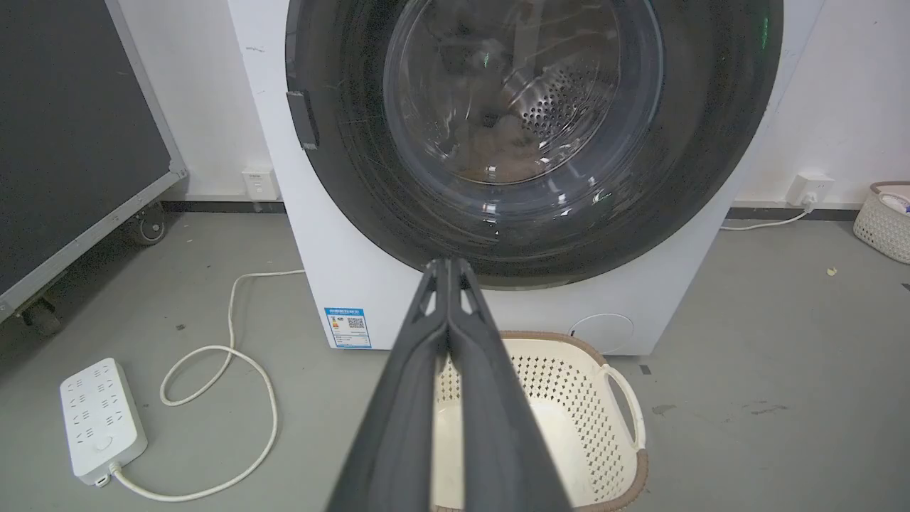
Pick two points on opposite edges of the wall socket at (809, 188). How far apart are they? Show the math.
True span ≈ 11.6 cm
Opposite edges: (798, 206), (820, 172)
Span in pixels = √((820 − 798)² + (206 − 172)²) = 40 px
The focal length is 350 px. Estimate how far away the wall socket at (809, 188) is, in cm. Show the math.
Depth = focal length × true span / span in pixels = 350 × 11.6 / 40 = 101.5 cm
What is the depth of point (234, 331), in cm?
74.2
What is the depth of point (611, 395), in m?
0.469
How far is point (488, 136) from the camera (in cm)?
45.0
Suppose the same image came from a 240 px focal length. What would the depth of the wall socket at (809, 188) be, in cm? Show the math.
Depth = focal length × true span / span in pixels = 240 × 11.6 / 40 = 69.6 cm
